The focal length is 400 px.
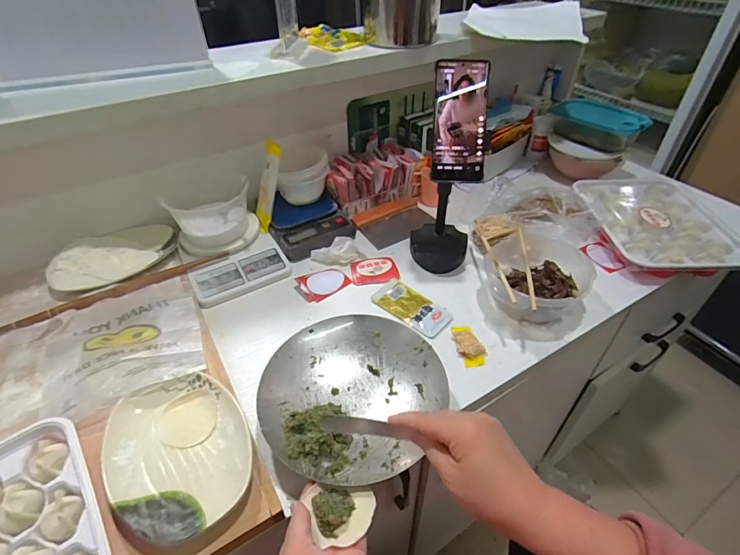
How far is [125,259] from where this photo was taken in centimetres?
67.4

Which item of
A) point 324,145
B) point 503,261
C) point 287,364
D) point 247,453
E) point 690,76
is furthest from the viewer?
point 690,76

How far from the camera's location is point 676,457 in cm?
134.6

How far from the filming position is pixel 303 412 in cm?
46.8

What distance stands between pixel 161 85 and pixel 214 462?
55.5 cm

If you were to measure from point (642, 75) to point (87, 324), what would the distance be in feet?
6.68

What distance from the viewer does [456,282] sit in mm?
682

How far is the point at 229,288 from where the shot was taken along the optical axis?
664mm

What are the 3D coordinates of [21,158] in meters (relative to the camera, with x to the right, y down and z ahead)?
(-0.576, -0.197, 0.665)

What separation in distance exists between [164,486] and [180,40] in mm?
628

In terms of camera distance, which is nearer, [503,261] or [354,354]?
[354,354]

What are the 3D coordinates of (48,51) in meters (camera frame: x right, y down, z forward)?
(-0.471, -0.332, 0.590)

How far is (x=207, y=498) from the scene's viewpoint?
399 mm

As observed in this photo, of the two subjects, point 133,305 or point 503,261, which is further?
point 503,261

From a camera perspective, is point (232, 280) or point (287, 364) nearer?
point (287, 364)

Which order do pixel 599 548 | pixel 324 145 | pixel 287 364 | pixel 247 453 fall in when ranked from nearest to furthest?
pixel 599 548
pixel 247 453
pixel 287 364
pixel 324 145

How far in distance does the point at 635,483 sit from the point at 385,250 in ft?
4.39

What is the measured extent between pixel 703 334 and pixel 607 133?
1.06 metres

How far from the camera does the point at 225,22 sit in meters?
1.77

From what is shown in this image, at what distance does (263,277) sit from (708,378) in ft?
5.31

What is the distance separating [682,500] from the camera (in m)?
1.30

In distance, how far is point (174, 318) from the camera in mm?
594

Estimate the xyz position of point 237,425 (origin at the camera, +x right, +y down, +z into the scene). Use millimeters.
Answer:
(-149, 166, 453)
